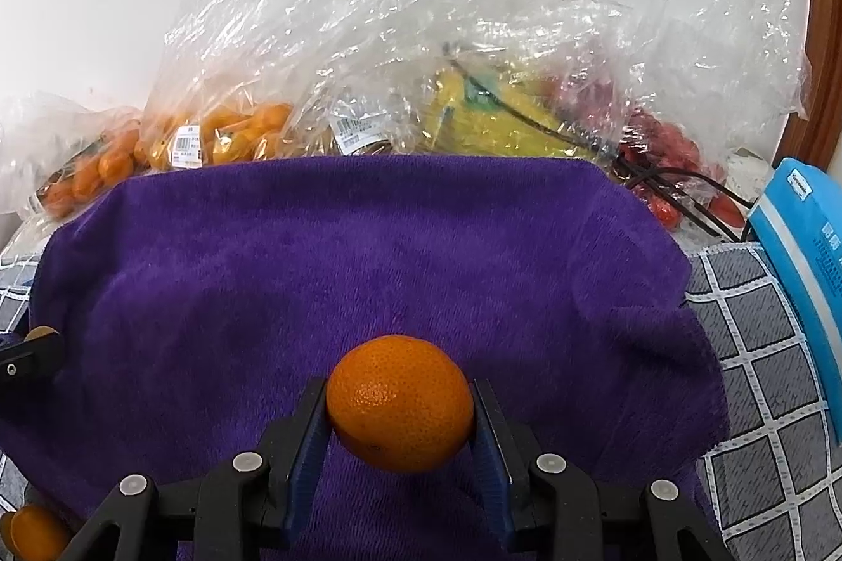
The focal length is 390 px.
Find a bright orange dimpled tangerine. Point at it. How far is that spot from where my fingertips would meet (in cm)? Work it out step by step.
Where the fingertips would meet: at (401, 397), depth: about 12.9 cm
Bright orange dimpled tangerine: at (400, 402), depth: about 9.5 cm
Forward = object depth - fingertip depth = 9.5 - 12.9 = -3.4 cm
Right of the fingertips: about -0.1 cm
Down from the fingertips: about -0.8 cm
Straight-line distance = sqrt(forward^2 + right^2 + down^2) = sqrt((-3.4)^2 + (-0.1)^2 + (-0.8)^2) = 3.5 cm
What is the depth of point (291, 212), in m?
0.227
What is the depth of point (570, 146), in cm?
21.2
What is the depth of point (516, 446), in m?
0.082
